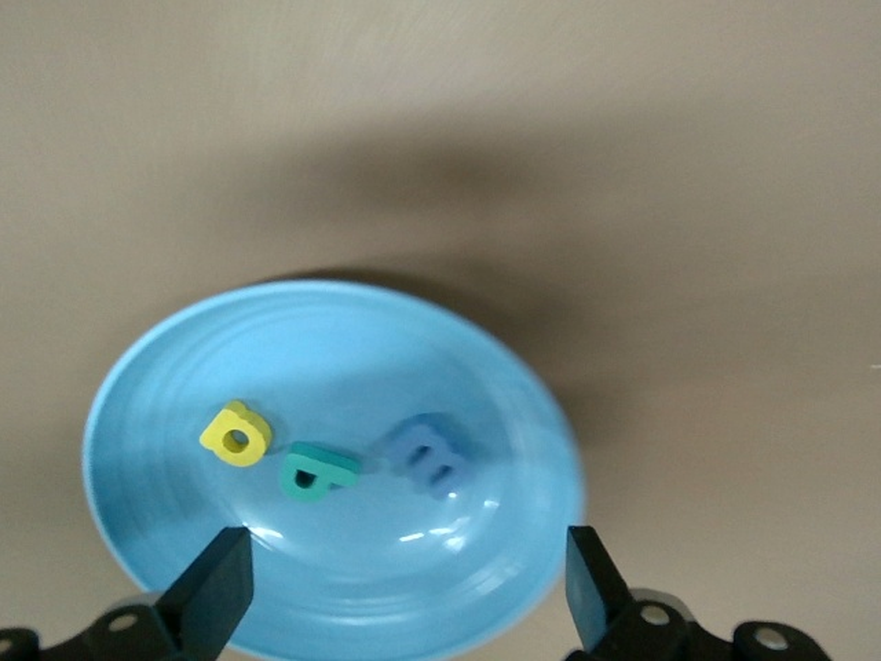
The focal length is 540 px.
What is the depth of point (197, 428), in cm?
22.4
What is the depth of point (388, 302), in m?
0.184
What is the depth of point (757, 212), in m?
0.201
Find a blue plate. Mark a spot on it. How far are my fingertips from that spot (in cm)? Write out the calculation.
Where the fingertips would meet: pixel (411, 538), depth: about 16.4 cm
Blue plate: pixel (165, 550), depth: about 23.8 cm
Forward = object depth - fingertip depth = 23.8 - 16.4 = 7.4 cm
Right of the fingertips: about -11.5 cm
Down from the fingertips: about 3.4 cm
Distance = sqrt(forward^2 + right^2 + down^2) = sqrt(7.4^2 + (-11.5)^2 + 3.4^2) = 14.1 cm
